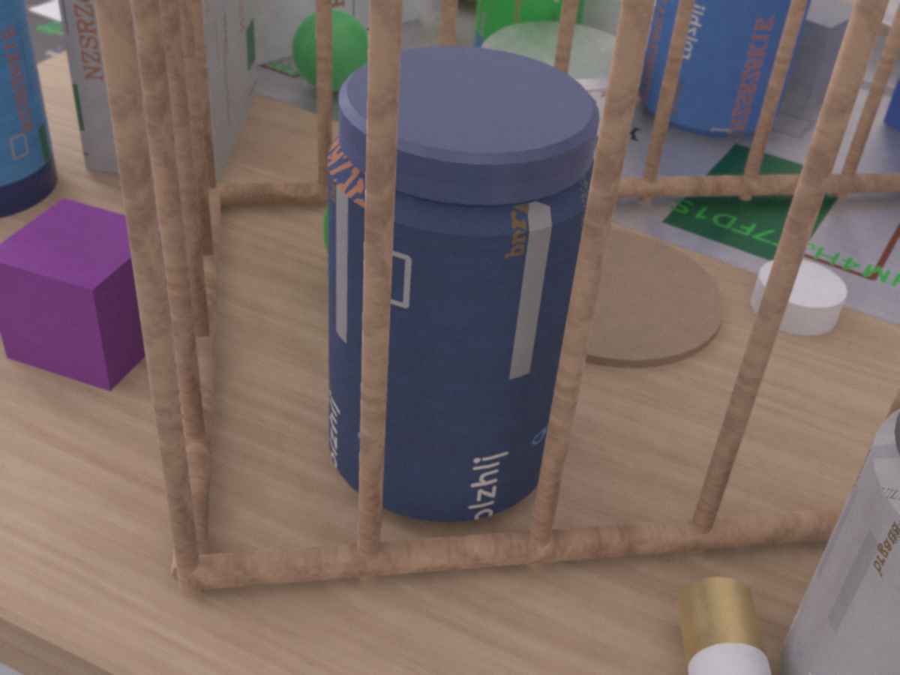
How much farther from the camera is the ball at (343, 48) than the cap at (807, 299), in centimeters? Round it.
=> The gap is 13 centimetres.
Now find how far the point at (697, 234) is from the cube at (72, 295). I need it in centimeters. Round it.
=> ~27 centimetres
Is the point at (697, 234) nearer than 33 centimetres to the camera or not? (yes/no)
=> no
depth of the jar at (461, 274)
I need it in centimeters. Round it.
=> 26 centimetres or so.
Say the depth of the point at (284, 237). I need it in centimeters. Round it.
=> Approximately 44 centimetres.
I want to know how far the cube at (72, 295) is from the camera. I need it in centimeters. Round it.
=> Its depth is about 34 centimetres.
